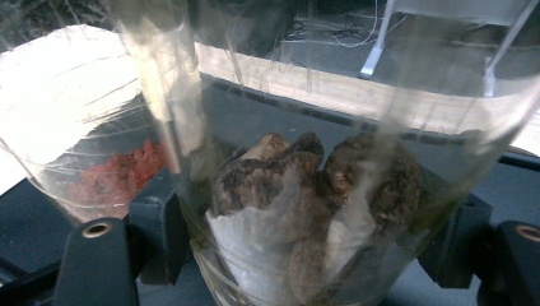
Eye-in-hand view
Out of the spot at [494, 172] and the spot at [176, 214], closest to the camera is the spot at [176, 214].
The spot at [175, 244] has a depth from the camera of 0.076 meters.
Looking through the camera, the spot at [65, 218] is about 0.161 meters away.
From the lens, the spot at [501, 171] is about 0.191 meters away.
Measured from the camera, the farther of the spot at [498, 162] and the spot at [484, 247] is the spot at [498, 162].
The estimated distance from the spot at [65, 218] to the spot at [484, 247] is 0.197 meters.
